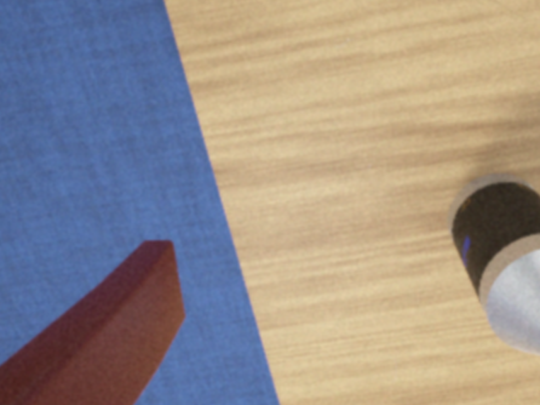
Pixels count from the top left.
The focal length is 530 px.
<question>The surface at <496, 50> to the bottle seen at <528, 274>, how far? Roughly is fine. Reply in plain English.</question>
<answer>Approximately 6 in.</answer>
<question>Which of the surface at <324, 288> and the bottle seen at <528, 274> is the camera farther from? Reply in plain English.</question>
<answer>It's the surface at <324, 288>.</answer>
<question>Need depth of the surface at <496, 50> from the camera. Roughly is fine. Reply in plain English.</question>
<answer>About 12 in from the camera.</answer>
<question>Please tell me the depth of the surface at <491, 242> as seen from the camera. Roughly is fine. Reply in plain English.</question>
<answer>I'd say 11 in.</answer>
<question>How far is the surface at <60, 285> from me, looking through this camera? Roughly is fine. Reply in plain English.</question>
<answer>That's 16 in.</answer>
<question>How far is the surface at <464, 67> from where the picture was taken? Roughly is fine. Reply in plain English.</question>
<answer>12 in.</answer>
